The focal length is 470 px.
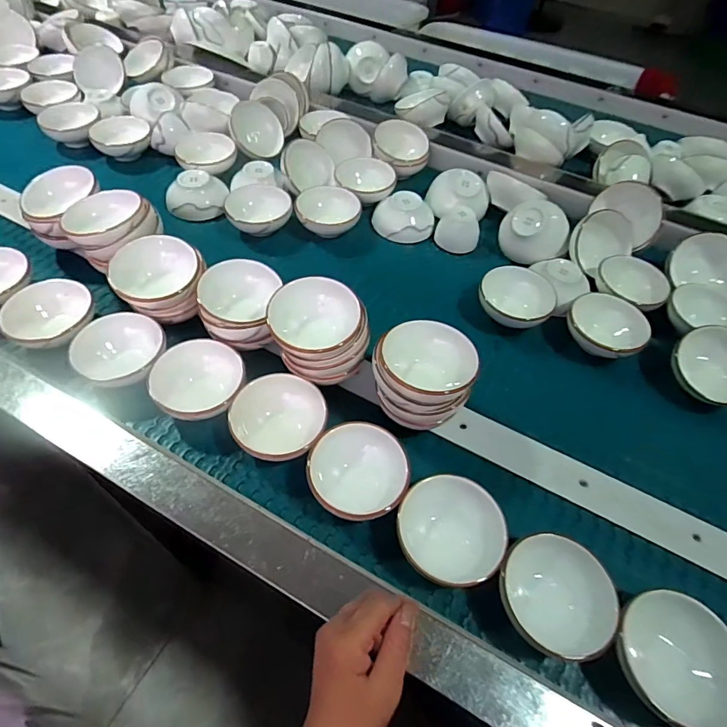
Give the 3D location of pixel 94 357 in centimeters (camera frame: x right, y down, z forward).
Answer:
(-33.4, -0.8, 58.0)

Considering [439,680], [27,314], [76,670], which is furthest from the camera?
[76,670]

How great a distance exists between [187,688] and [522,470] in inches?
43.00

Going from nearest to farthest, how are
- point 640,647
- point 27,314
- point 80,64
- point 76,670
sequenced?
point 640,647
point 27,314
point 80,64
point 76,670

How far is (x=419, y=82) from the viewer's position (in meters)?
1.053

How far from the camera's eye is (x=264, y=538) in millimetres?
460

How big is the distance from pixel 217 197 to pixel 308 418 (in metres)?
0.476

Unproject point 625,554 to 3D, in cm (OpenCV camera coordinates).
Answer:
(28.9, 21.1, 51.5)

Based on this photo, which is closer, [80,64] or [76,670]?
[80,64]

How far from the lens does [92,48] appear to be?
1018mm

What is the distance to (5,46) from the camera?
106.7 centimetres

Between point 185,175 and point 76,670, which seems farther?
point 76,670

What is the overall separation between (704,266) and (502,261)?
0.320 m

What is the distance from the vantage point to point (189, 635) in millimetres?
1206

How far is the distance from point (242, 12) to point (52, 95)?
512 mm

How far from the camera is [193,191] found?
2.635ft

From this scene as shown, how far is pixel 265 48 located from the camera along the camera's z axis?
1.122 metres

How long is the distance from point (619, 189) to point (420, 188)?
34.3 cm

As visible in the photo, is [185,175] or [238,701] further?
[238,701]

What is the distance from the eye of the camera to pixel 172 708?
1.126 m

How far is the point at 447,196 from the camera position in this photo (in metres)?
0.829

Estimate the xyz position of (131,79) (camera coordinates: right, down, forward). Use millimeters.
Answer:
(-505, -618, 1017)

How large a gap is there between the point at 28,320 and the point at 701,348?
3.074 ft
